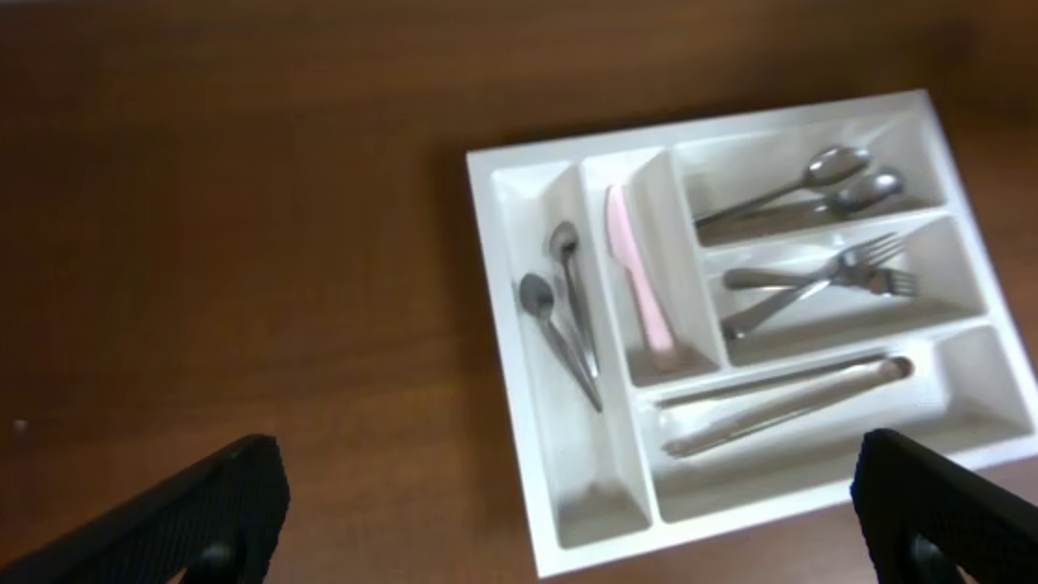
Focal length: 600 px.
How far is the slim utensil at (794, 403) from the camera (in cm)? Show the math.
True span: about 23.0 cm
Edge pixels: (667, 451), (908, 361)
Span in pixels = sqrt((908 - 667)^2 + (451 - 361)^2) = 257 px
Depth = focal length * true span / span in pixels = 600 * 23.0 / 257 = 53.7 cm
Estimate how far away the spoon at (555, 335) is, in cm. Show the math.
True span: about 11.7 cm
Edge pixels: (526, 276), (588, 399)
Span in pixels = sqrt((588 - 526)^2 + (399 - 276)^2) = 138 px
Depth = focal length * true span / span in pixels = 600 * 11.7 / 138 = 50.9 cm
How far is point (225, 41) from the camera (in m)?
0.56
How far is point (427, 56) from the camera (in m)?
0.58
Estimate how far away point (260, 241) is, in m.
0.52
